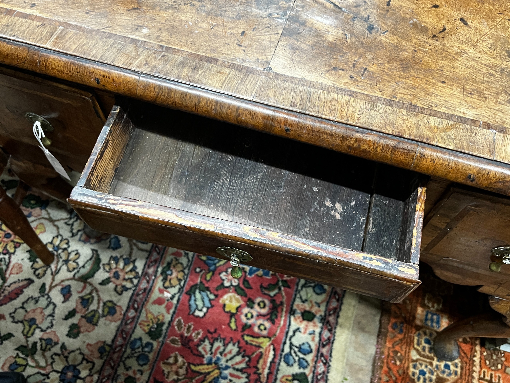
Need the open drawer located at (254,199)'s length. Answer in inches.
14.6 inches or so.
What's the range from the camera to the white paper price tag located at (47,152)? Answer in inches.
Looks like 25.8 inches.
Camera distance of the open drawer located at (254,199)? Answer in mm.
Looks like 643 millimetres.
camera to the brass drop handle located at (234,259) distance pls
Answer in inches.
Looks like 22.9 inches.
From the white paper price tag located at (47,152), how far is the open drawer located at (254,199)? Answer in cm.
The distance is about 24.0 centimetres.
